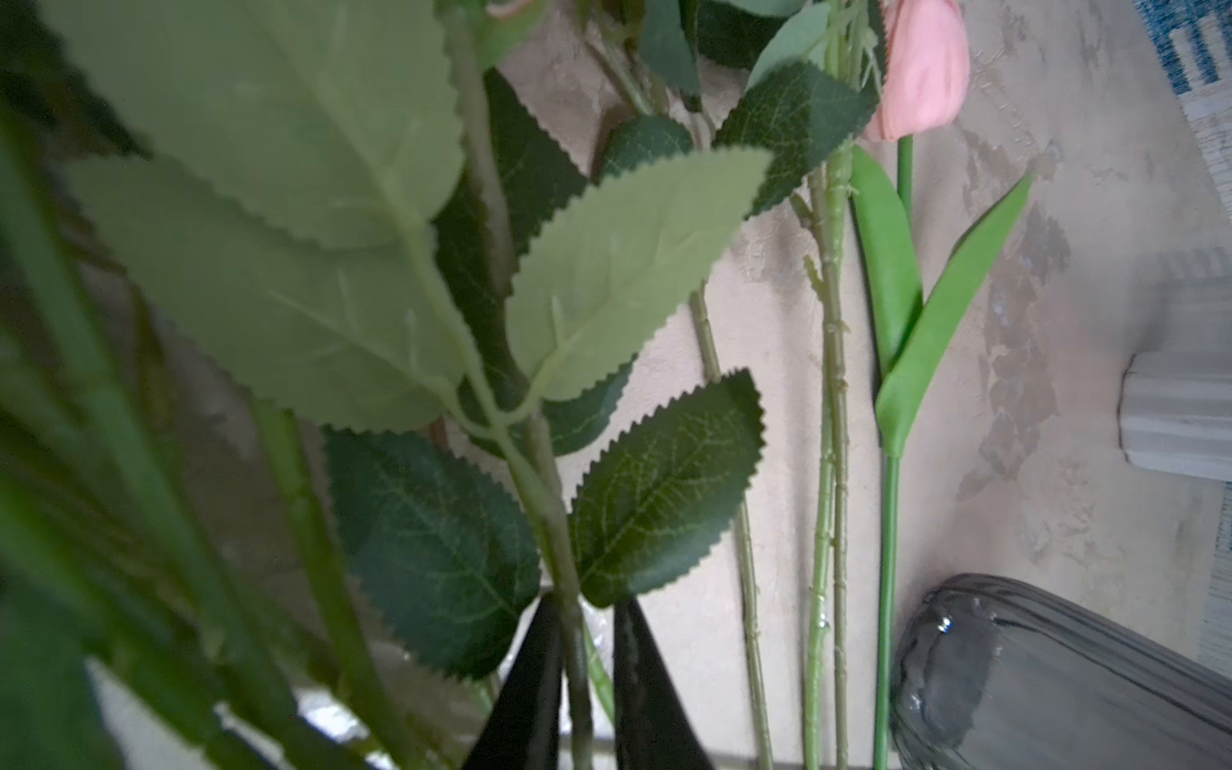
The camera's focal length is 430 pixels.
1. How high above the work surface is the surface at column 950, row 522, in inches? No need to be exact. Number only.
0
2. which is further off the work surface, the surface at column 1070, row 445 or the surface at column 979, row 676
surface at column 979, row 676
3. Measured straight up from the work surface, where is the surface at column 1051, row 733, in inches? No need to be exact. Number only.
2
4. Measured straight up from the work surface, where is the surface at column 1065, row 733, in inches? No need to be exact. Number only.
2
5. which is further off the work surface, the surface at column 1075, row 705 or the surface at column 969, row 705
surface at column 1075, row 705
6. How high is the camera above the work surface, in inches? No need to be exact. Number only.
4
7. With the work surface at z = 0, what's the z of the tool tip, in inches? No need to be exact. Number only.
1
